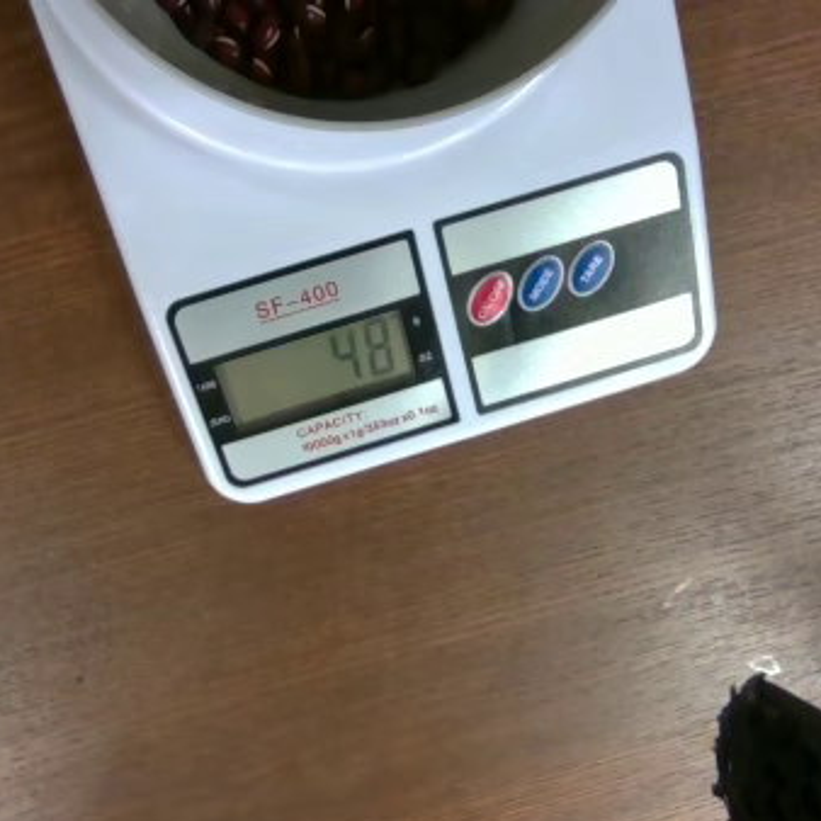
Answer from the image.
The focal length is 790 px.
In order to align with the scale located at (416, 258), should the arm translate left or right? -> Right.
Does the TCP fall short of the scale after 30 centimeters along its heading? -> No.
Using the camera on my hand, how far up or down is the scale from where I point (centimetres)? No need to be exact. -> Up by 2 centimeters.
